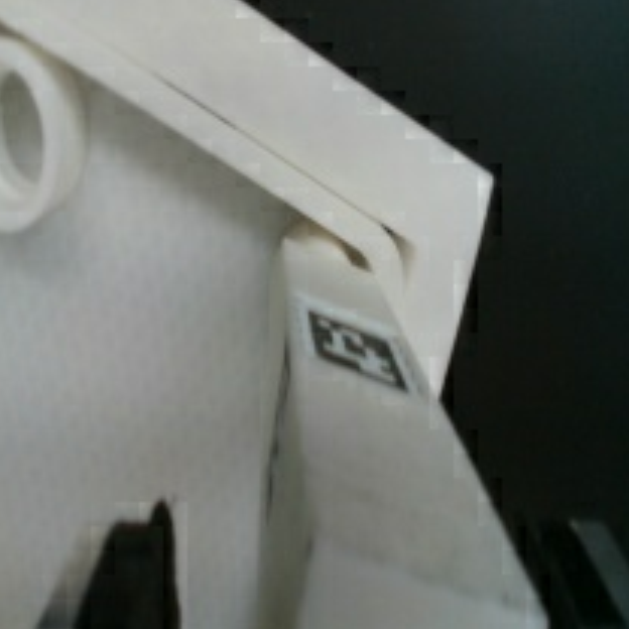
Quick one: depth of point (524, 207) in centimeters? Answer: 19.2 centimetres
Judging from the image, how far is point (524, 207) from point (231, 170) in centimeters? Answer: 11.6 centimetres
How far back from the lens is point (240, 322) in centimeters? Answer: 18.4 centimetres
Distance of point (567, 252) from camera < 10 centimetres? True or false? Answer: false
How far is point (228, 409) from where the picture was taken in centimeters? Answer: 19.0 centimetres
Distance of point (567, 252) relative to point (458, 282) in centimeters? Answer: 6.4 centimetres
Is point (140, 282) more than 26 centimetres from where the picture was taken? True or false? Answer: false
